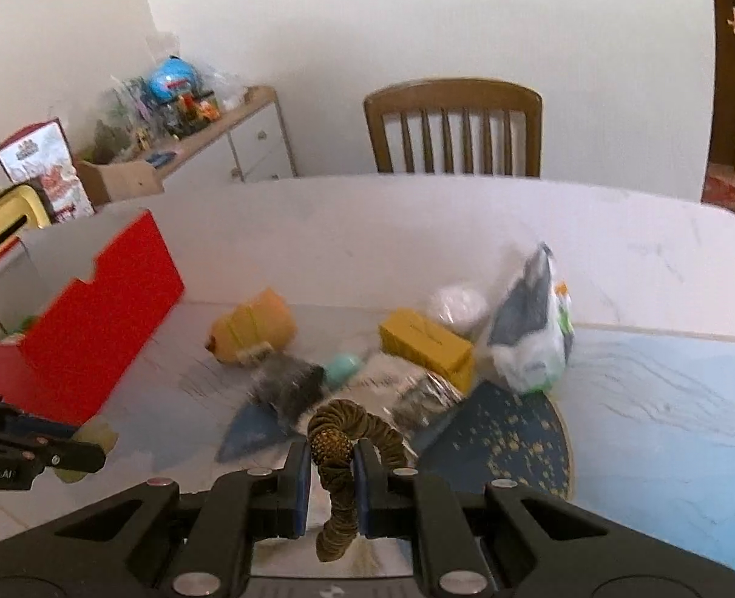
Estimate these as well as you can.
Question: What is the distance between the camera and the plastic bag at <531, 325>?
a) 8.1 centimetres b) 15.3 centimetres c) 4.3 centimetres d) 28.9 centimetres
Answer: d

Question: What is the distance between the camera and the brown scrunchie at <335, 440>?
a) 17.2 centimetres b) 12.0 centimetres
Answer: b

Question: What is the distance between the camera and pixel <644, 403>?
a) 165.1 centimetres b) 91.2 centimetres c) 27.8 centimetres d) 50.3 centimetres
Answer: c

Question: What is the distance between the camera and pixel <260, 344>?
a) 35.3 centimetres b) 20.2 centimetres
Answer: a

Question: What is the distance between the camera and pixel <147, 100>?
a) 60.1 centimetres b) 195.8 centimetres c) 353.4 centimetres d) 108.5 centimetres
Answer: d

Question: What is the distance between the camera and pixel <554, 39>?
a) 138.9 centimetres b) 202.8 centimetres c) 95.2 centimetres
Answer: c

